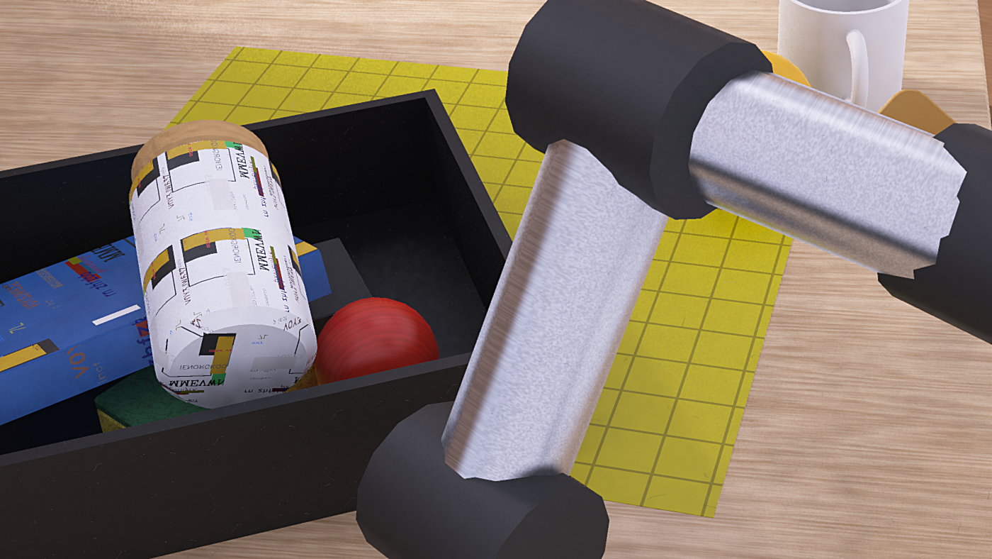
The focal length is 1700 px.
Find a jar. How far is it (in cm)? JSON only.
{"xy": [218, 266], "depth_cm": 80.0}
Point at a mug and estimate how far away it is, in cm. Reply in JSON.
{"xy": [847, 46], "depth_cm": 105.8}
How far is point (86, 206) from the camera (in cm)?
98.7
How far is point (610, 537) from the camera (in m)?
0.807
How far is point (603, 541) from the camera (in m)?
0.672
